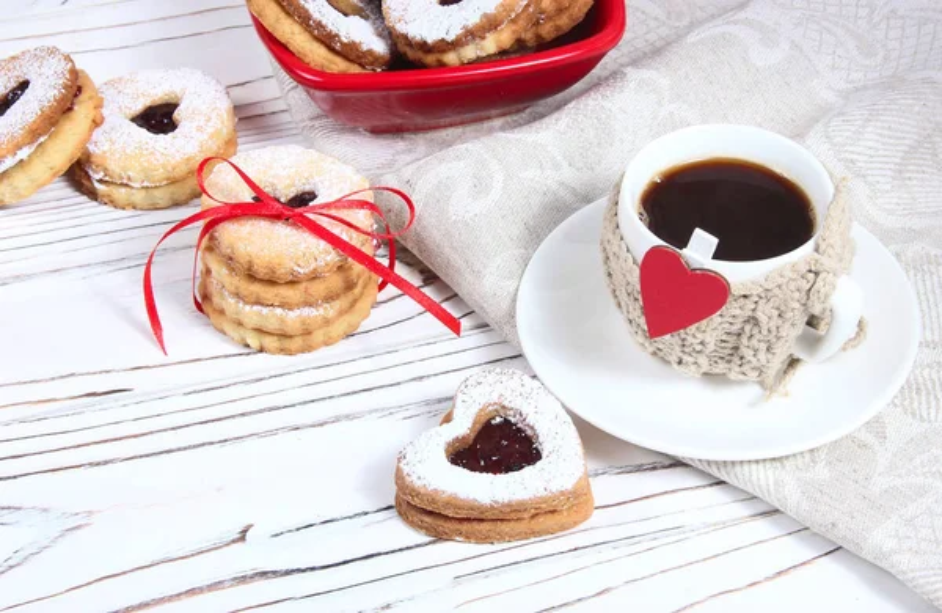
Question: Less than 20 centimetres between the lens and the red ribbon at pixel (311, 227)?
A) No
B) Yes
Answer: A

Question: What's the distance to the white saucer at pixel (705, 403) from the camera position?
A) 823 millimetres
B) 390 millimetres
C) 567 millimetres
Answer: C

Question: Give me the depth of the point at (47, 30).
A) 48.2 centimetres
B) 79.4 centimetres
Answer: B

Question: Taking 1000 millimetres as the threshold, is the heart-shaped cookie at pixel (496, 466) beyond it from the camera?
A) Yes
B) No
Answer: B

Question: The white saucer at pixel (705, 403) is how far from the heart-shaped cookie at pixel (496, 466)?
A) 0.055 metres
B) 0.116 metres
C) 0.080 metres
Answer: C

